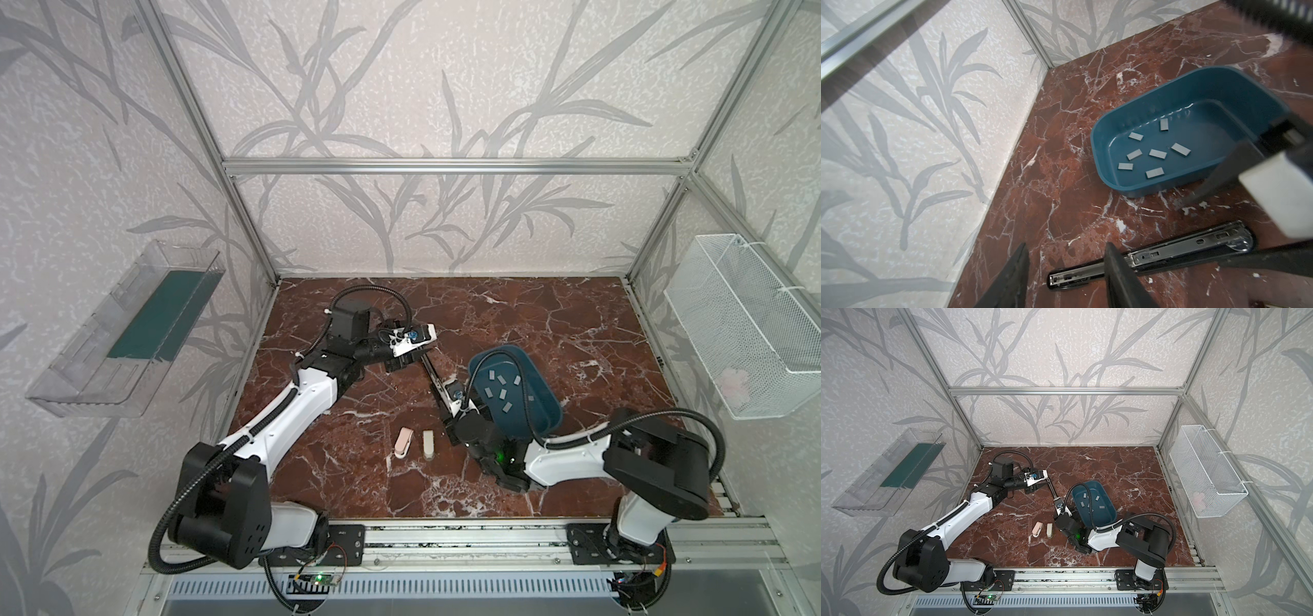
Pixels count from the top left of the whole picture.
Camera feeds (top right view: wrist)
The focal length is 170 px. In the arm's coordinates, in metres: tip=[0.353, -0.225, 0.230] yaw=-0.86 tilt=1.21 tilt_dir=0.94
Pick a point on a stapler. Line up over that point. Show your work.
Stapler: at (1180, 251)
Where the gripper would land: (1147, 282)
Error right in the picture ~ 0.054 m
Error up in the picture ~ 0.027 m
Picture right, in the arm's axes = (cos(yaw), sin(yaw)) = (cos(-0.86), sin(-0.86)) = (0.652, -0.758)
Picture up, in the arm's axes = (-sin(yaw), cos(yaw)) = (0.758, 0.652)
Move = error right * picture right + error up * picture up = 0.054 * (0.652, -0.758) + 0.027 * (0.758, 0.652) = (0.056, -0.023) m
New position = tip + move = (0.353, -0.225) + (0.056, -0.023) = (0.409, -0.248) m
Length of the move = sqrt(0.056**2 + (-0.023)**2) = 0.061 m
Lined up before moving (within 0.02 m)? 0.061 >= 0.02, so no
